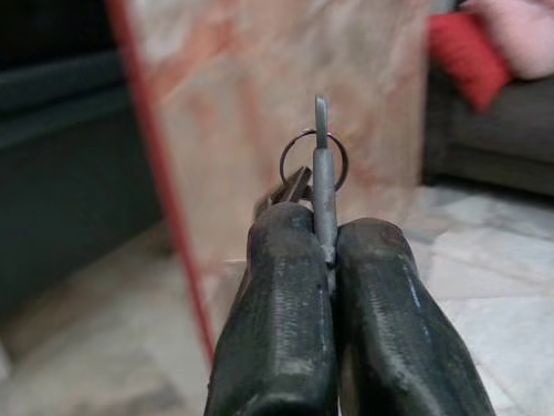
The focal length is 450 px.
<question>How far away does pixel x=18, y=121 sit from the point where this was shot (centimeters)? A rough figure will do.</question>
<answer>About 97 centimeters</answer>
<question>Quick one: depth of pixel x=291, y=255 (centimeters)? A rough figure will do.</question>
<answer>About 7 centimeters</answer>
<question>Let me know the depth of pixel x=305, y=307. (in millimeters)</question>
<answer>About 62 millimeters</answer>
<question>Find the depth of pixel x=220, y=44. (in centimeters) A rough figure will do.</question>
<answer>About 43 centimeters</answer>
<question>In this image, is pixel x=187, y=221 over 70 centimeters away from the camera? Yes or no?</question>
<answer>No</answer>
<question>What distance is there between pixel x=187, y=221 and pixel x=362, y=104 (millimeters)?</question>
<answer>About 444 millimeters</answer>
